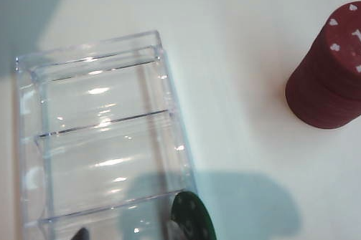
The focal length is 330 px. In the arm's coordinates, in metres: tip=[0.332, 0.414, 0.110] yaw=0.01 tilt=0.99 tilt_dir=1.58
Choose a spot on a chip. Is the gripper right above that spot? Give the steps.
Chip: pixel (194, 230)
Where the gripper would land: (142, 237)
Gap right in the picture ≈ 0.023 m
Gap up in the picture ≈ 0.002 m
Picture right, in the arm's axes = (cos(yaw), sin(yaw)) = (cos(0.01), sin(0.01)) = (1.000, 0.010)
Picture up, in the arm's axes = (-sin(yaw), cos(yaw)) = (-0.010, 1.000)
Move = gap right * picture right + gap up * picture up = 0.023 * (1.000, 0.010) + 0.002 * (-0.010, 1.000) = (0.023, 0.002) m
New position = tip + move = (0.332, 0.414) + (0.023, 0.002) = (0.355, 0.416) m
Distance to move = sqrt(0.023^2 + 0.002^2) = 0.023 m
Lined up (within 0.02 m)? 0.023 >= 0.02, so no
